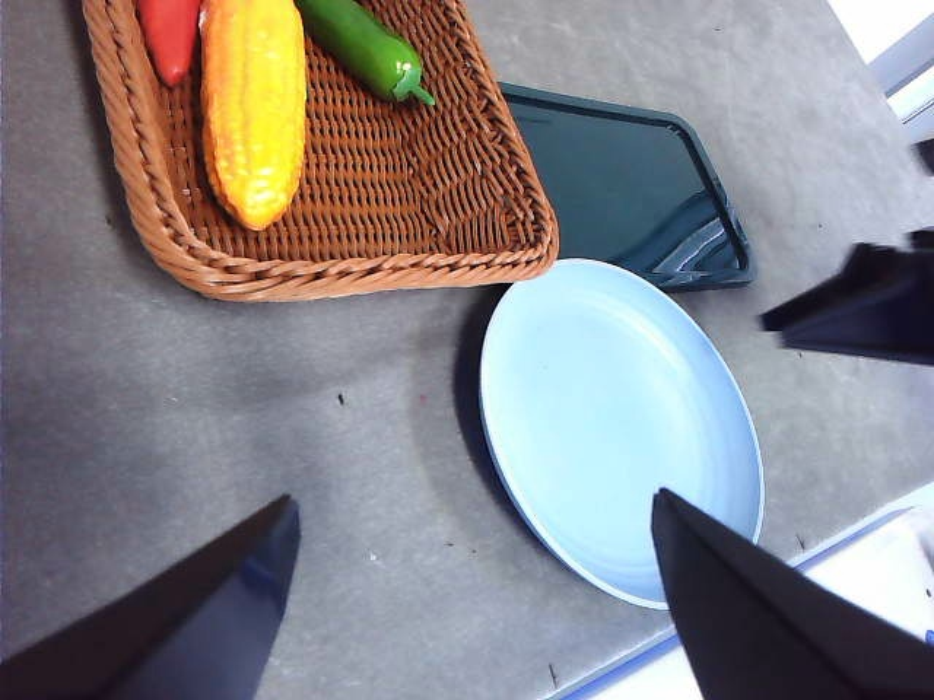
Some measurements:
Q1. Should the end effector go left or right so it's aligned with the orange-yellow corn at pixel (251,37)?
A1. left

Q2. Should you shift left or right to be lined up with the wicker basket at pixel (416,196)?
A2. left

Q3. sideways and vertical correction to aim the gripper at the green pepper? Roughly is fine. Spell it out.
A3. left: five centimetres, then up: nine centimetres

Q4. 50 centimetres forward along the gripper axis — would that still leave it short of the red vegetable?
A4. no

Q5. which direction should the robot hand go, and how much, to face the red vegetable straight on
Roughly is fine. Spell it out.
A5. left: fourteen centimetres, then up: ten centimetres

Q6. In order to align with the blue plate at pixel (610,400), should the arm translate left or right?
A6. right

